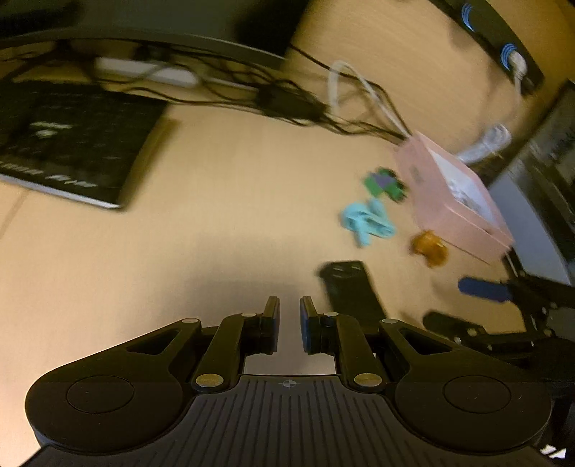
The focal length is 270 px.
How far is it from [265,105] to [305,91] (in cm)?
8.4

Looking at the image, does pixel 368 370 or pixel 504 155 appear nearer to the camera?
pixel 368 370

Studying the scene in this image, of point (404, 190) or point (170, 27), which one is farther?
point (404, 190)

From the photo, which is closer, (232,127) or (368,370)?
(368,370)

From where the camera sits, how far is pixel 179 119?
286 mm

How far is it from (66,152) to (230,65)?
1.029 ft

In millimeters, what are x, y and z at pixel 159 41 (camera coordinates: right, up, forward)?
(-146, 218, 225)

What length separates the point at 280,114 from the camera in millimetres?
371

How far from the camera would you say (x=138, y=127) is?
0.676 feet

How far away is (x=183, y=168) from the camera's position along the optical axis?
241 millimetres

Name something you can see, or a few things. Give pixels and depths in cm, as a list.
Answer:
- teal plastic crank (367, 223): 29.2 cm
- pink box (451, 212): 32.5 cm

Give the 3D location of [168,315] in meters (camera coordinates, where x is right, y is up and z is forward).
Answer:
(-0.078, -0.052, 0.159)

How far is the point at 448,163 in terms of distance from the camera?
18.28 inches

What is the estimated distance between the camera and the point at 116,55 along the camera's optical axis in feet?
0.98

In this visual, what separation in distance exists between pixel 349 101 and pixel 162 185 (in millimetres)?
374

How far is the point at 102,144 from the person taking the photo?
18.1cm

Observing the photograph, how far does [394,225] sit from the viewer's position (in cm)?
31.8

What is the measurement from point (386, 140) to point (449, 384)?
52.6 cm
